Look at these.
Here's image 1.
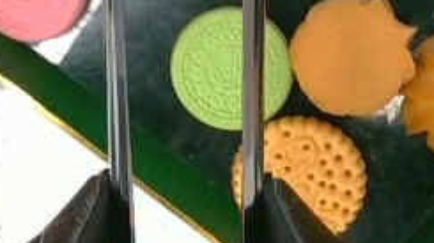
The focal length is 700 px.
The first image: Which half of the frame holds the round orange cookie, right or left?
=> right
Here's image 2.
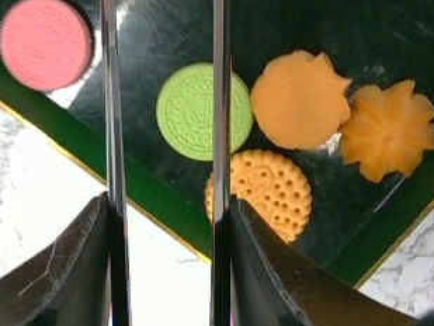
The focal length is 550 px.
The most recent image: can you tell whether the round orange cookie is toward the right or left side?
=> right
